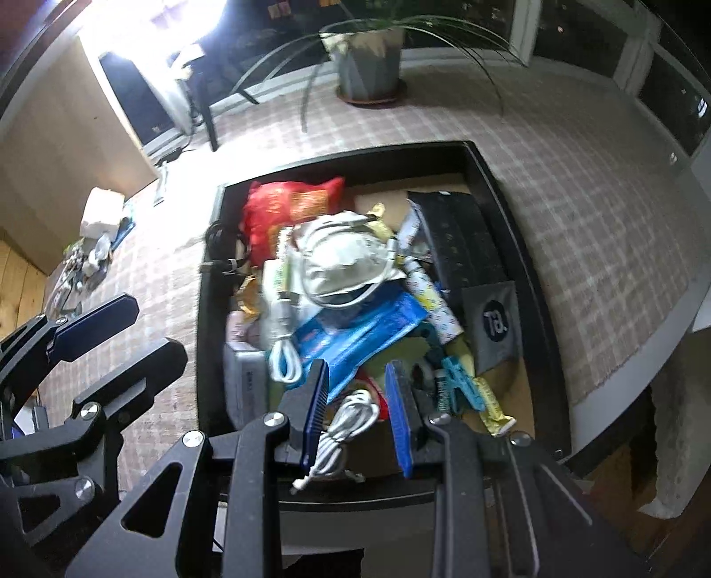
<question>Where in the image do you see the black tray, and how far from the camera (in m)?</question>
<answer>484,182, 0.273 metres</answer>
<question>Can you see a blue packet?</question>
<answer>Yes.</answer>
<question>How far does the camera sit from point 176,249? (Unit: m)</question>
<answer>0.355</answer>
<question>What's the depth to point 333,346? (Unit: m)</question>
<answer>0.214</answer>
